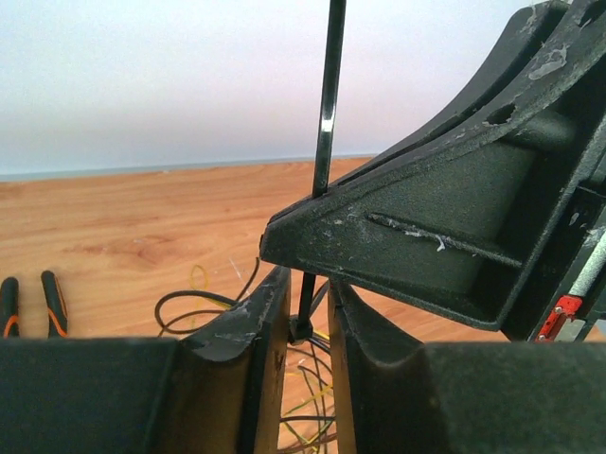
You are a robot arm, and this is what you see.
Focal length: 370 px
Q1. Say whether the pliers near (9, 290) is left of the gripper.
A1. yes

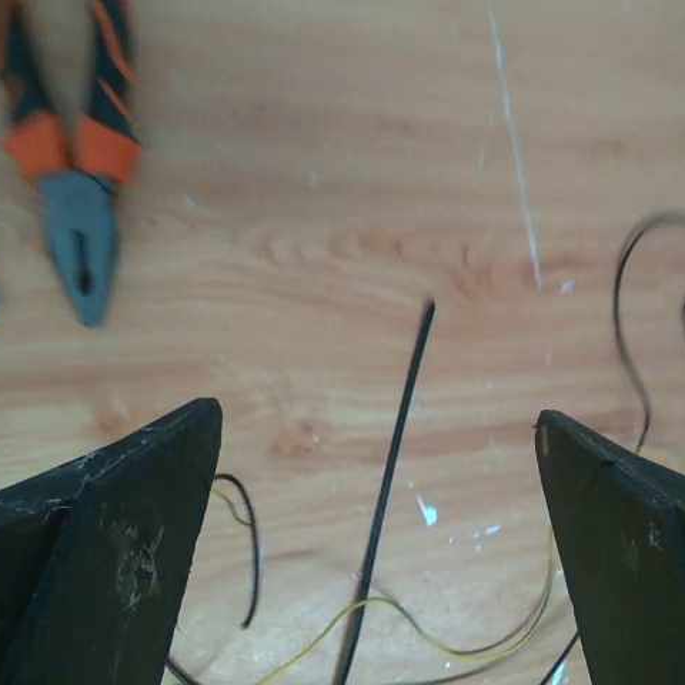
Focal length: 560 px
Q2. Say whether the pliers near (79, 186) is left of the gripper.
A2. yes

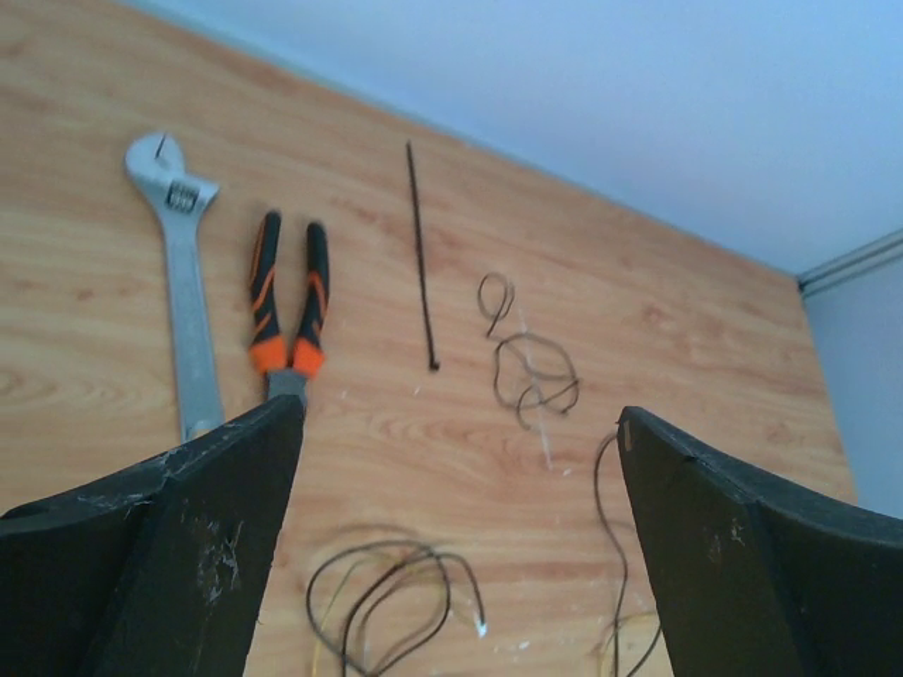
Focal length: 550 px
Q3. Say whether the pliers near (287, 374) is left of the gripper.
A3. yes

